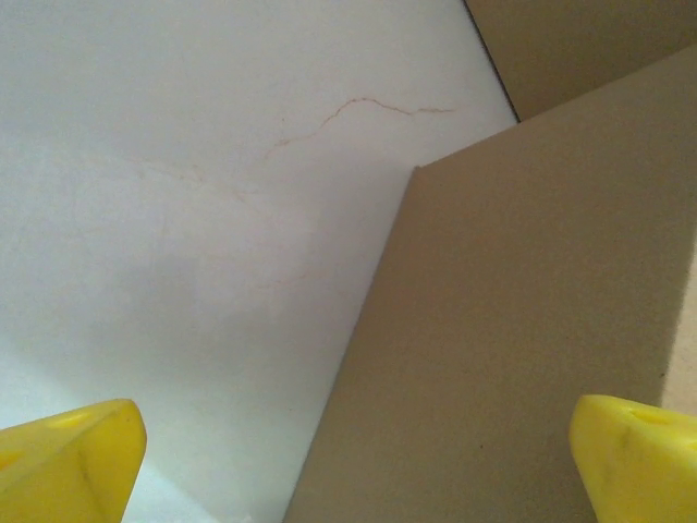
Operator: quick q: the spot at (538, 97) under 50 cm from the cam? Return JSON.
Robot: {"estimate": true}
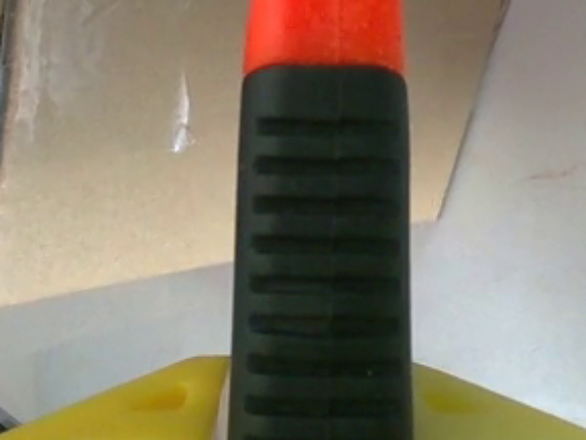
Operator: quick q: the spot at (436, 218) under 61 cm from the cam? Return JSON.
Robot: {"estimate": true}
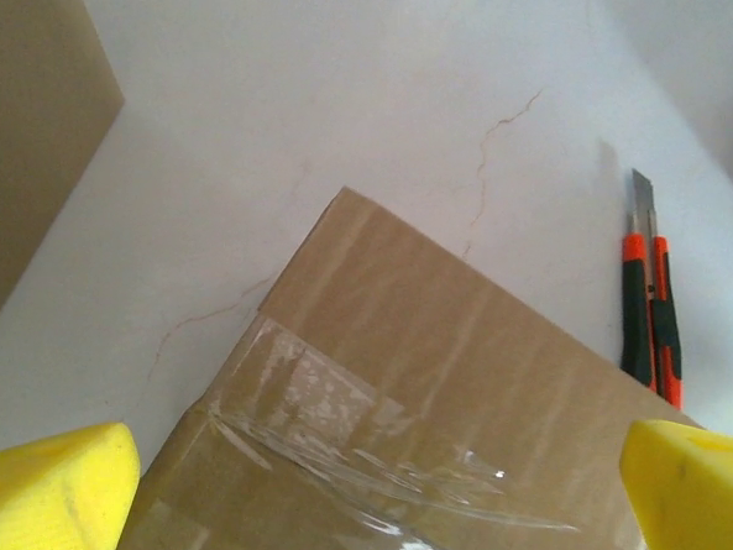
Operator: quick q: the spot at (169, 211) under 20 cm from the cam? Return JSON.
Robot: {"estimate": false}
